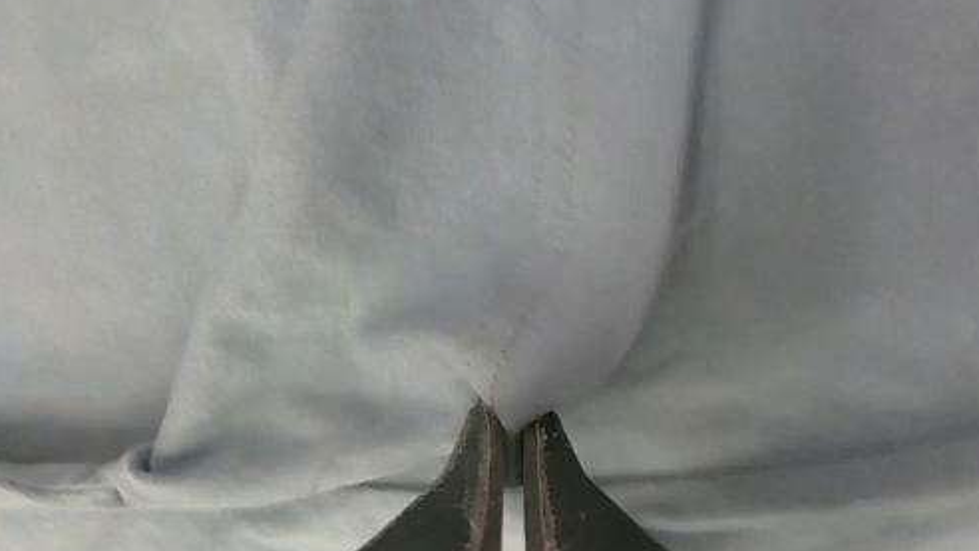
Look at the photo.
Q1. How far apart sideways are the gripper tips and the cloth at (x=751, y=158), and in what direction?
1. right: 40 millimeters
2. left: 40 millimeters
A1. 1

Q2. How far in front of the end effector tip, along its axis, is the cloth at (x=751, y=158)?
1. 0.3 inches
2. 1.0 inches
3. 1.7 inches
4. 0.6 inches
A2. 2

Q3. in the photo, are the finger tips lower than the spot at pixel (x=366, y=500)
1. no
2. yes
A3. 1

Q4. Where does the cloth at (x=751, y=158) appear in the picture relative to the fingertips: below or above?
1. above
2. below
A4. 1

